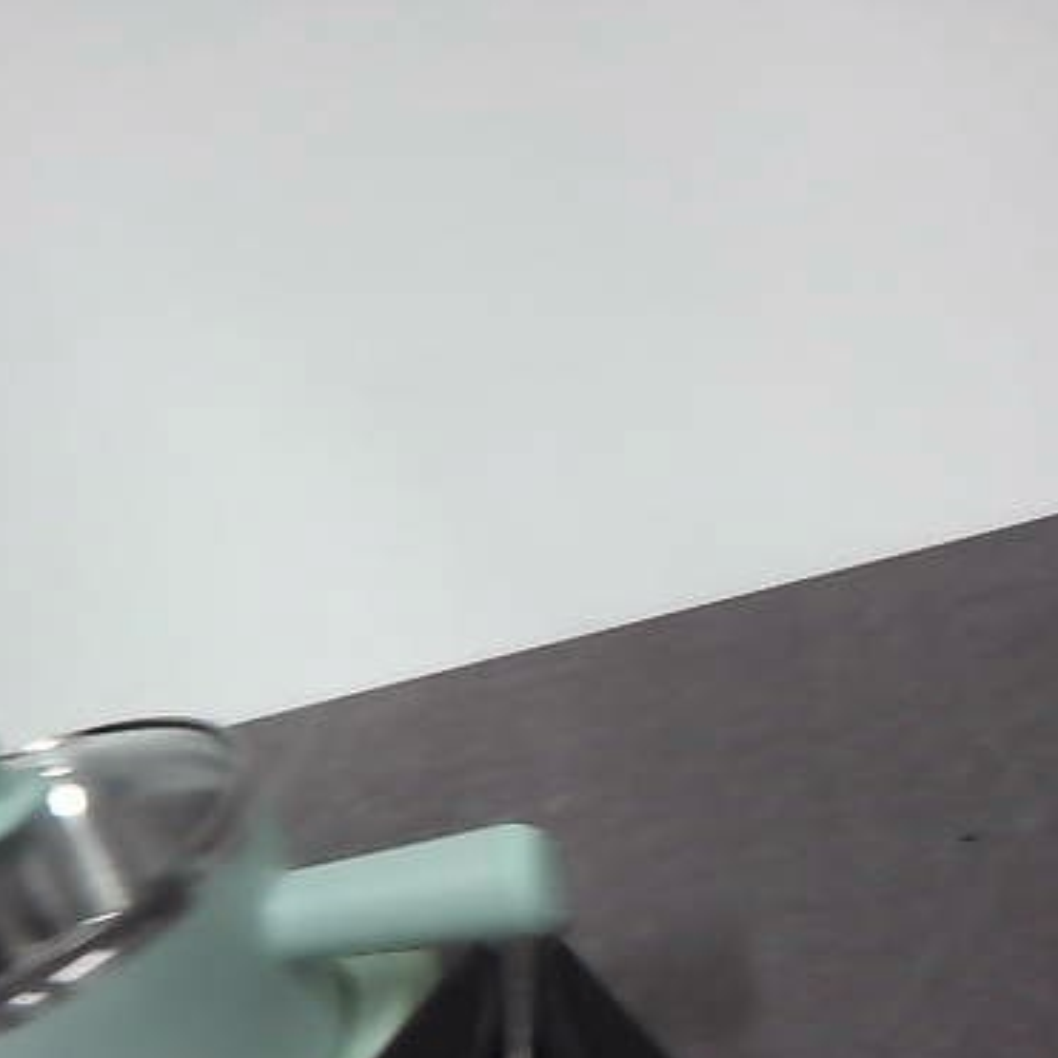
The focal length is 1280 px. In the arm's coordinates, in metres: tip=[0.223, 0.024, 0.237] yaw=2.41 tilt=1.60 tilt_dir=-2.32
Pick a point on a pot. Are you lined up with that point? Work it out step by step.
Pot: at (47, 1010)
Where the gripper would land if lowered vertically: below the image
Gap right in the image ≈ -0.147 m
Gap up in the image ≈ 0.170 m
Image right, in the arm's axes = (cos(yaw), sin(yaw)) = (cos(2.41), sin(2.41)) = (-0.744, 0.668)
Image up, in the arm's axes = (-sin(yaw), cos(yaw)) = (-0.668, -0.744)
Move = gap right × image right + gap up × image up = -0.147 × (-0.744, 0.668) + 0.170 × (-0.668, -0.744) = (-0.004, -0.225) m
New position = tip + move = (0.223, 0.024) + (-0.004, -0.225) = (0.219, -0.201) m
Distance to move = √((-0.004)² + (-0.225)²) = 0.225 m
Lined up (within 0.02 m)? 0.225 ≥ 0.02, so no
